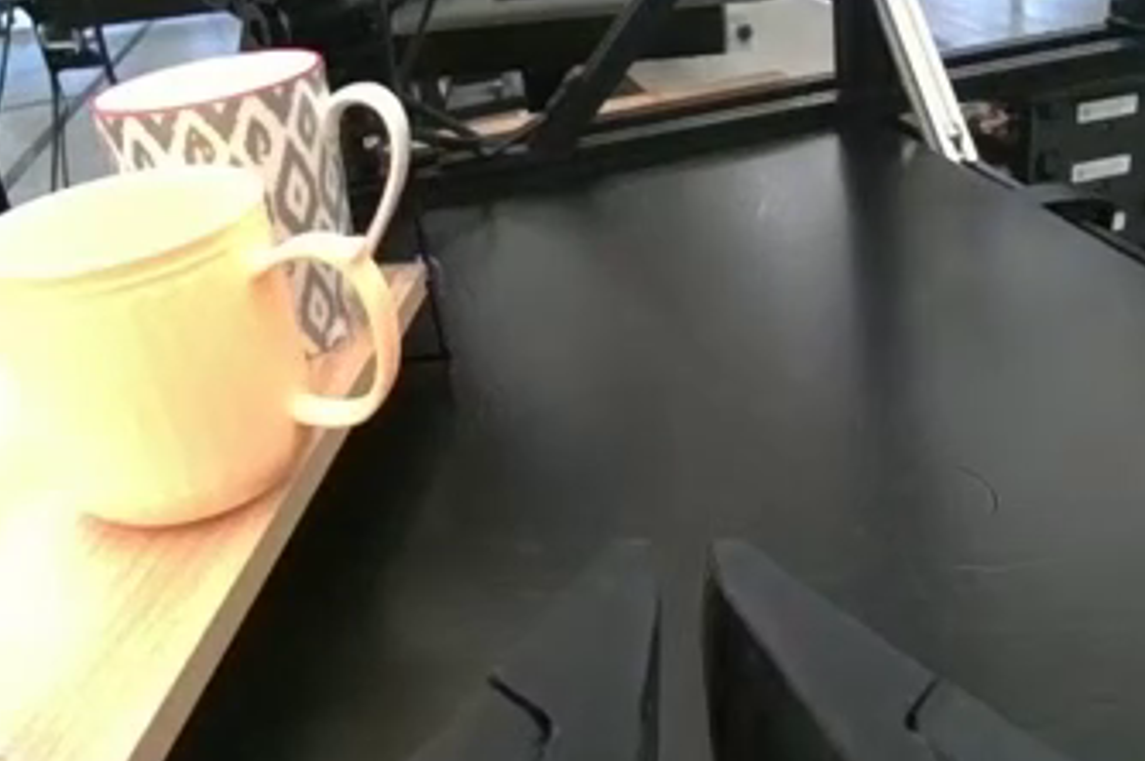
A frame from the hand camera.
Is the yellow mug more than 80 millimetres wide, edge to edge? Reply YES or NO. YES
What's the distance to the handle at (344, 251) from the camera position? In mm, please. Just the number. 308
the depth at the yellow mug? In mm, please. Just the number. 296
